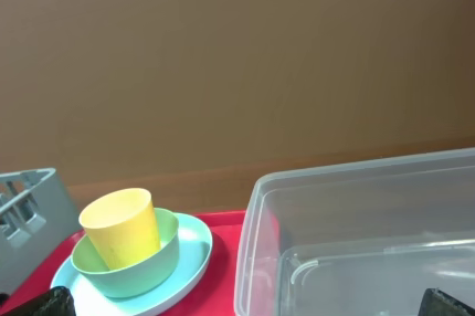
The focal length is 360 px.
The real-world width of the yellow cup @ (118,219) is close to 0.064 m.
